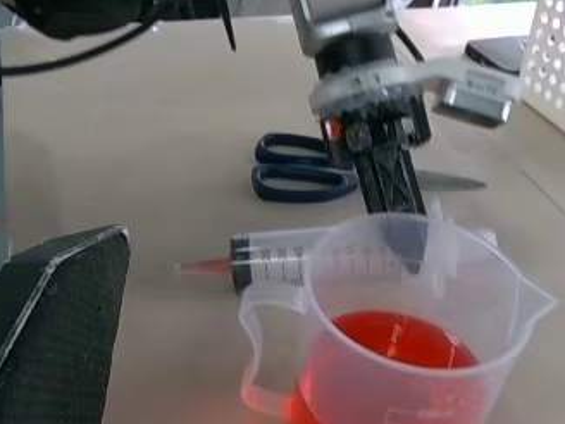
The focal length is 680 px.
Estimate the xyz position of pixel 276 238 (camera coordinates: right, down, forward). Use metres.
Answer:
(-0.003, 0.016, 0.404)

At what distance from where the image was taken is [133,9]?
362mm

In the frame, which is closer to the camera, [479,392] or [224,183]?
[479,392]

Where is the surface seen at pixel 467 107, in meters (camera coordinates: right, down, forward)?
(0.100, -0.056, 0.367)

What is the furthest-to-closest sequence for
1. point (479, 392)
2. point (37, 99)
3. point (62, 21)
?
point (37, 99), point (62, 21), point (479, 392)

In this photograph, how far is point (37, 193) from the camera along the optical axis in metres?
0.44

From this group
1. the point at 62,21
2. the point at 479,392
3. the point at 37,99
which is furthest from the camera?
the point at 37,99

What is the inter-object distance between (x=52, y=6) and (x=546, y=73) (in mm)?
391

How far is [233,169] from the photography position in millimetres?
477

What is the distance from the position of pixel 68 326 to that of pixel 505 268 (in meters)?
0.24

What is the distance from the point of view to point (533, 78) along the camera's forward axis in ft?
1.86

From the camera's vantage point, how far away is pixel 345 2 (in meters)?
0.37

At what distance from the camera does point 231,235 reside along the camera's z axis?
1.379 feet

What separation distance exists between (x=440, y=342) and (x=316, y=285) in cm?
7.2

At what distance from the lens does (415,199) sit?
0.37m

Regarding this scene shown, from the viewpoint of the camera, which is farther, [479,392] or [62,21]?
[62,21]

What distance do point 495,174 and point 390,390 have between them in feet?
0.96

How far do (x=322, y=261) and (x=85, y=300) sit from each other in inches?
7.69

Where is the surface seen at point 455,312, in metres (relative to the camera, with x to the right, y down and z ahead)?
(0.077, 0.045, 0.299)

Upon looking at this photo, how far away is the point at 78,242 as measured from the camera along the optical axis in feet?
0.29

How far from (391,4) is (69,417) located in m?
0.34

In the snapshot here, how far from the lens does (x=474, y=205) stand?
0.46 metres
